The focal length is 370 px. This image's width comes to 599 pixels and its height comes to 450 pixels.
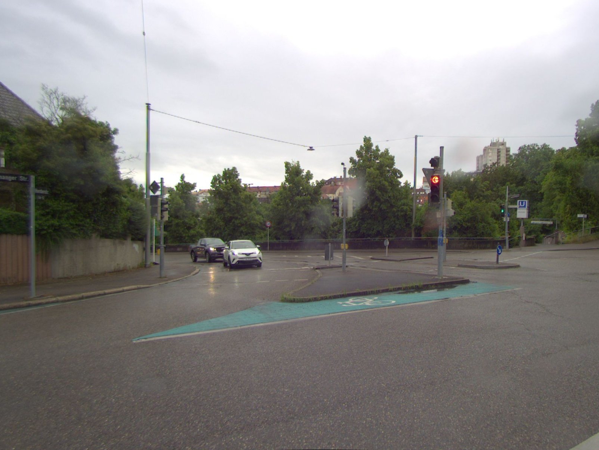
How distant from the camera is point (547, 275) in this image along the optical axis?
1130 cm

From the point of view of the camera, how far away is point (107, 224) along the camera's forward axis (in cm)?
1675

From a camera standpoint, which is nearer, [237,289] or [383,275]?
[237,289]

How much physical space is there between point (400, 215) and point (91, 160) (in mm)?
24844

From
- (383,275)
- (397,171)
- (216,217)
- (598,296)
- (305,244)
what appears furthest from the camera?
(216,217)

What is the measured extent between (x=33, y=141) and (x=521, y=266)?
17.7 meters

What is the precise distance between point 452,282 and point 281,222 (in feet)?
106

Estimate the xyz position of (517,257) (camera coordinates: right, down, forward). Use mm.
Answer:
(11009, 1568, 17906)

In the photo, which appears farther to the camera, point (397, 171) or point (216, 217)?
point (216, 217)

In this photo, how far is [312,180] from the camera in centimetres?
4059

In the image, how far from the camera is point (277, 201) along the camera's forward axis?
40.0 meters

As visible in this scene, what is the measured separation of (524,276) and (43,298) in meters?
13.2

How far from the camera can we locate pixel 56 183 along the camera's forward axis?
13.6 m

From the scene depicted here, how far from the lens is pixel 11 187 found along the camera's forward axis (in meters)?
20.0

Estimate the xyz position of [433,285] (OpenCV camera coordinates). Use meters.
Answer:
(3.81, 1.64, 10.18)

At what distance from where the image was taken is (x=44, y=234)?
1375 centimetres

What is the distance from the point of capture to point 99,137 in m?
16.8

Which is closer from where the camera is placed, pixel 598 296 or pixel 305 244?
pixel 598 296

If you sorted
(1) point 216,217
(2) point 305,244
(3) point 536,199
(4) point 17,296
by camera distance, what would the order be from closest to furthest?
1. (4) point 17,296
2. (2) point 305,244
3. (1) point 216,217
4. (3) point 536,199

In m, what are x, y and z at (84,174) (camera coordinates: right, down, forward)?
(-7.85, -1.78, 14.13)

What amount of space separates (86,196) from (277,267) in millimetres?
8416

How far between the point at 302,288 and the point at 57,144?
39.6 ft

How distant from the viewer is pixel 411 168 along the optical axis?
31.5 m
